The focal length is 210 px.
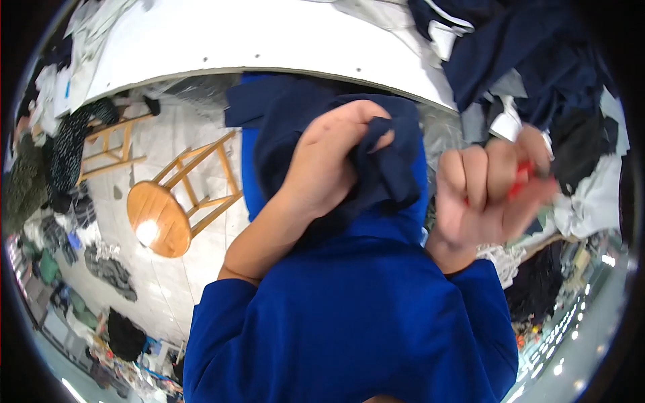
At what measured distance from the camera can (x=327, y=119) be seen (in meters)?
0.155

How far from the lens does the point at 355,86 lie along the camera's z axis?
13.05 inches

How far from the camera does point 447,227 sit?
0.154 meters

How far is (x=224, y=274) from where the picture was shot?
28.5 cm

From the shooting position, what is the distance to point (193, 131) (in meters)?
0.934

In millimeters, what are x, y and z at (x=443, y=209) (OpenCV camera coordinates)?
(107, 7, 155)

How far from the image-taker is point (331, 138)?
5.86 inches

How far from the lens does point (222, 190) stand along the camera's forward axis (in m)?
1.145

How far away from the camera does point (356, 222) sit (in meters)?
0.309

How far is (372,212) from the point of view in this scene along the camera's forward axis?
12.54 inches

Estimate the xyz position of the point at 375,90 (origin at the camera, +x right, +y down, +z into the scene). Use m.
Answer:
(0.106, -0.209, 0.335)
